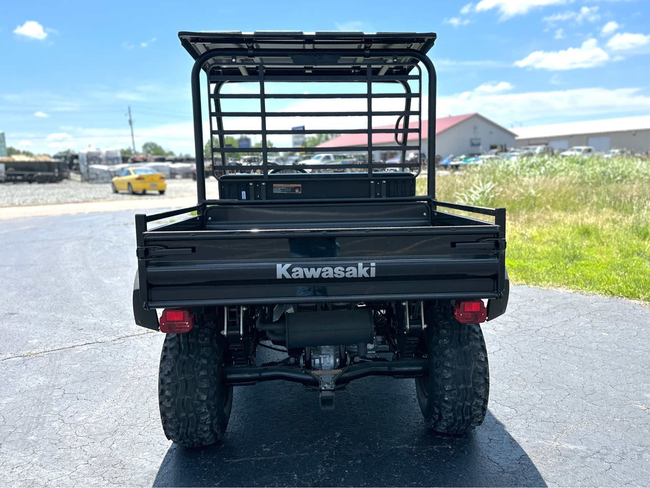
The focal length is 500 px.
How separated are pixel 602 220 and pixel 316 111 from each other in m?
8.46

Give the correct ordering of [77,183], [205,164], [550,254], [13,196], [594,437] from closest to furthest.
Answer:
[594,437], [205,164], [550,254], [13,196], [77,183]

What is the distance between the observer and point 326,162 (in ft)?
14.6

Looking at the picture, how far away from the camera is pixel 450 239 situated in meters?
2.71

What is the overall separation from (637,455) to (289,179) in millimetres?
2992

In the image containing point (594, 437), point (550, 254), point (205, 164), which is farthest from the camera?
point (550, 254)

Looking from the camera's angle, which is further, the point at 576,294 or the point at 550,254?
the point at 550,254

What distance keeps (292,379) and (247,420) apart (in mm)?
738

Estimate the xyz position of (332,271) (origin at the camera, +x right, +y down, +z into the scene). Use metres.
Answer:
(0.04, 0.15, 2.67)

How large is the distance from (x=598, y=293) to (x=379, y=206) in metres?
3.99

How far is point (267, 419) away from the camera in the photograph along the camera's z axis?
3.53 metres

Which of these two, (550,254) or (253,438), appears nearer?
(253,438)

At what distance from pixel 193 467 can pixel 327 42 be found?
9.70 ft

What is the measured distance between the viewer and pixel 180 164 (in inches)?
1877

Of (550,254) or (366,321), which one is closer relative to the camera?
(366,321)

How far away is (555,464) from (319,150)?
111 inches

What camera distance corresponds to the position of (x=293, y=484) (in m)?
2.76

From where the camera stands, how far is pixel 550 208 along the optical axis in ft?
38.3

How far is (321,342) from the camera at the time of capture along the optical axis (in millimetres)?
2896

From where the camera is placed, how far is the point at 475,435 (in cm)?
327

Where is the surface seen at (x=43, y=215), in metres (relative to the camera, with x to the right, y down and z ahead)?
(-9.83, -1.00, 17.58)

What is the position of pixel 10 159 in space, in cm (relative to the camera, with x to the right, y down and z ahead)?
(-2537, -682, 4059)

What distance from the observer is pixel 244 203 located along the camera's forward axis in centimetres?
381
